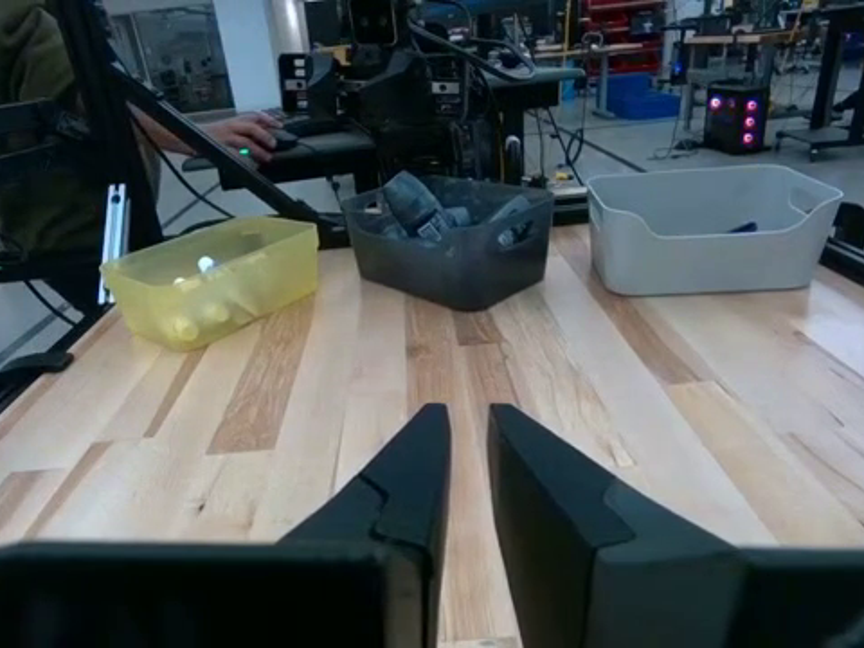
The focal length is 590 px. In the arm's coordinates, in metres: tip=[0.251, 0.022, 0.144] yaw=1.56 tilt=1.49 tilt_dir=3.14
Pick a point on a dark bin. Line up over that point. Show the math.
Dark bin: at (467, 270)
Where the gripper would land: below the image
Error right in the image ≈ 0.027 m
Error up in the image ≈ 0.395 m
Image right, in the arm's axes = (cos(yaw), sin(yaw)) = (cos(1.56), sin(1.56)) = (0.011, 1.000)
Image up, in the arm's axes = (-sin(yaw), cos(yaw)) = (-1.000, 0.011)
Move = error right · image right + error up · image up = 0.027 · (0.011, 1.000) + 0.395 · (-1.000, 0.011) = (-0.395, 0.031) m
New position = tip + move = (0.251, 0.022) + (-0.395, 0.031) = (-0.144, 0.053) m
Distance to move = √((-0.395)² + 0.031²) = 0.396 m
Lined up to begin with (within 0.02 m)? 0.396 ≥ 0.02, so no
